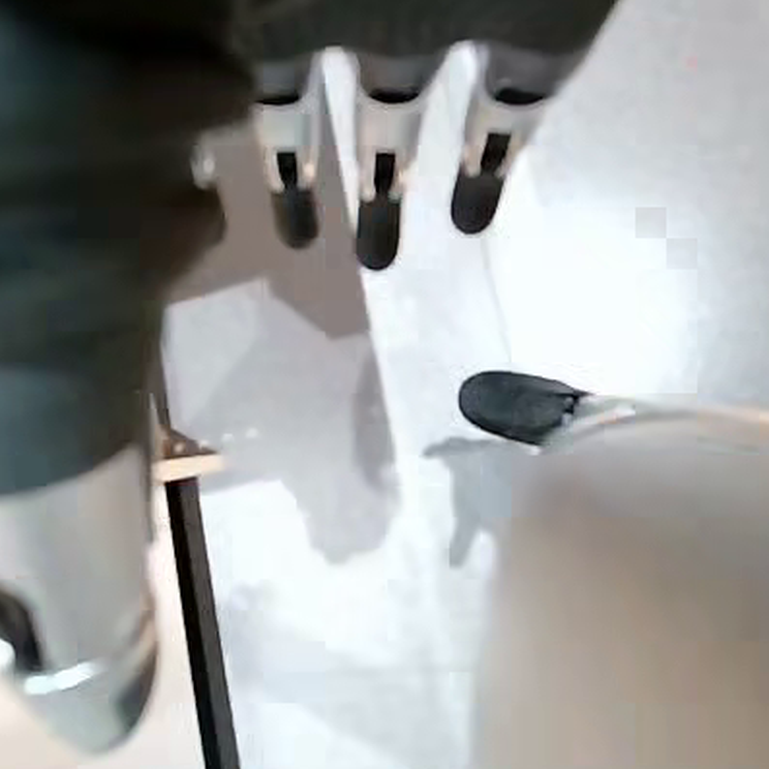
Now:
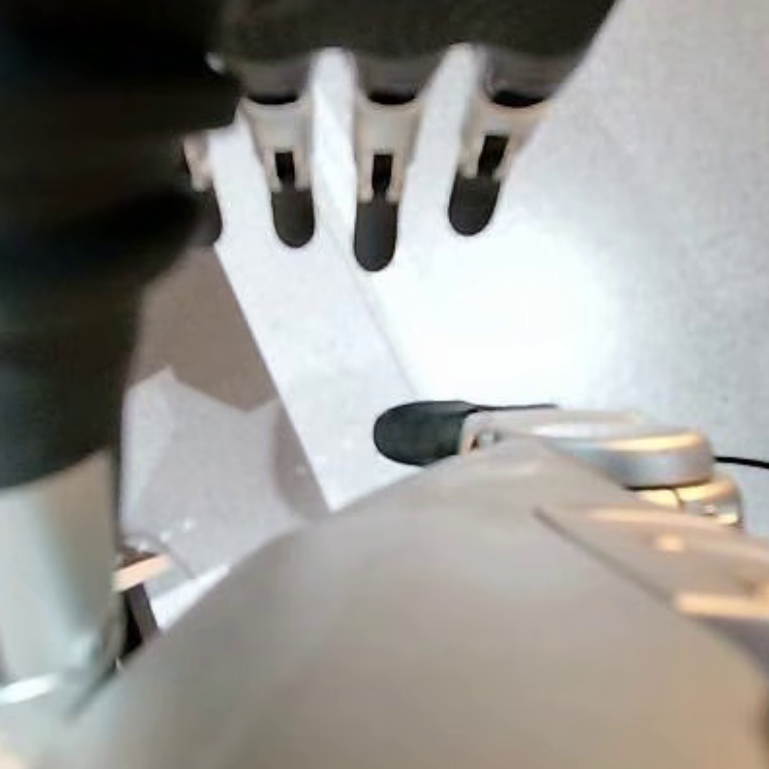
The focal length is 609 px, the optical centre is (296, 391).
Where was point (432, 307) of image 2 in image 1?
[557, 277]
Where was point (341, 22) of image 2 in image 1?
on the gripper
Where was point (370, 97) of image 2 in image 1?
on the gripper
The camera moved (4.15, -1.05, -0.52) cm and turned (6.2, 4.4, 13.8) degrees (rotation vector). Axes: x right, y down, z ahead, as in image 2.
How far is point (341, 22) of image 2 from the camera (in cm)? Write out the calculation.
In image 1: it moves with the camera, so can't triangulate
Estimated depth ≈ 7.5 cm
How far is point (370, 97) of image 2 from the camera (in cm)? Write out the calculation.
In image 1: it moves with the camera, so can't triangulate
Estimated depth ≈ 14.3 cm
